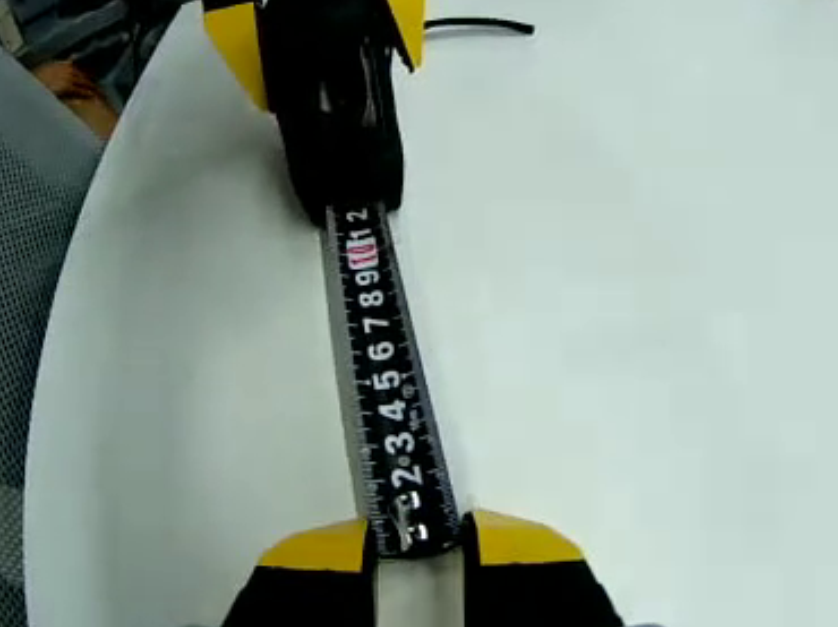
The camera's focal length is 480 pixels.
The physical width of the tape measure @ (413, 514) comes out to 2.5 cm.
